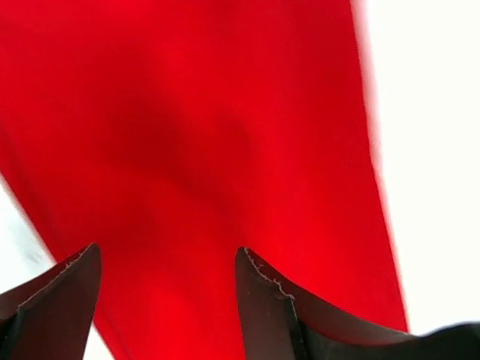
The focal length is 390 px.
Q1. Given the gripper's current pointing direction, how far ahead of the fingertips is the red cloth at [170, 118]? Use a full sentence.
A1. The along-axis distance from the fingertips to the red cloth works out to 79 mm.

